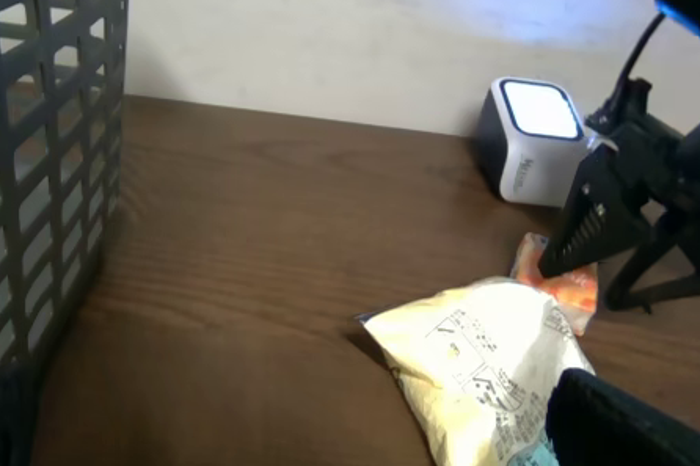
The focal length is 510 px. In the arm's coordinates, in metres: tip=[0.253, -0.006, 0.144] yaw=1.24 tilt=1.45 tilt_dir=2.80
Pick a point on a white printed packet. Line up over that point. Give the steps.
White printed packet: pixel (479, 345)
Where the gripper would land: below the picture
Offset right in the picture ≈ 0.109 m
Offset up in the picture ≈ 0.125 m
Picture right, in the arm's axes = (cos(yaw), sin(yaw)) = (cos(1.24), sin(1.24)) = (0.325, 0.946)
Picture up, in the arm's axes = (-sin(yaw), cos(yaw)) = (-0.946, 0.325)
Move = offset right * picture right + offset up * picture up = 0.109 * (0.325, 0.946) + 0.125 * (-0.946, 0.325) = (-0.083, 0.144) m
New position = tip + move = (0.253, -0.006) + (-0.083, 0.144) = (0.170, 0.138) m
Distance to move = sqrt((-0.083)^2 + 0.144^2) = 0.166 m
Lined up to begin with (within 0.02 m)? 0.166 >= 0.02, so no
